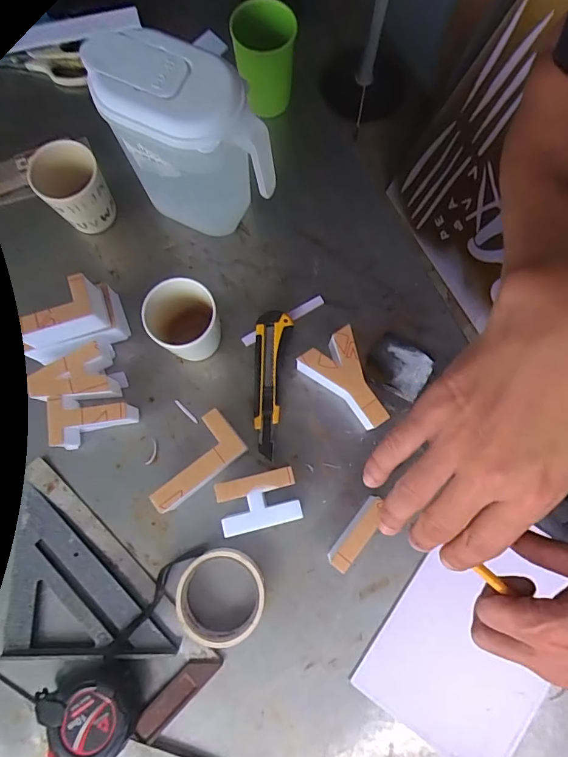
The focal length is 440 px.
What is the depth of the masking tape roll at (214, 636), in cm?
46.0
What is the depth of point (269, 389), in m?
0.495
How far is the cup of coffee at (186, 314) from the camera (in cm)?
48.4
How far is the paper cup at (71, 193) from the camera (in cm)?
52.1
